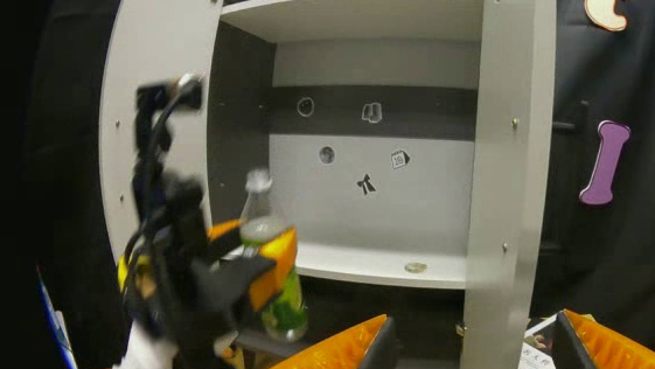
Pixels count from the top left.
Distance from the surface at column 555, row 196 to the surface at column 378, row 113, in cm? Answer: As the crow flies, the surface at column 378, row 113 to the surface at column 555, row 196 is 58.2 centimetres.
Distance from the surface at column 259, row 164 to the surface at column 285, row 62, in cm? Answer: As the crow flies, the surface at column 285, row 62 to the surface at column 259, row 164 is 24.6 centimetres.
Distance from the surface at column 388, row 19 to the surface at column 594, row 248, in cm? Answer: As the crow flies, the surface at column 594, row 248 to the surface at column 388, row 19 is 93.4 centimetres.
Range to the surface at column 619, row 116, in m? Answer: Looking through the camera, the surface at column 619, row 116 is about 0.728 metres away.
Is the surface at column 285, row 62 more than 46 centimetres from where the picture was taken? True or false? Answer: True
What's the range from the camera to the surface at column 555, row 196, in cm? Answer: The surface at column 555, row 196 has a depth from the camera of 83.4 centimetres.
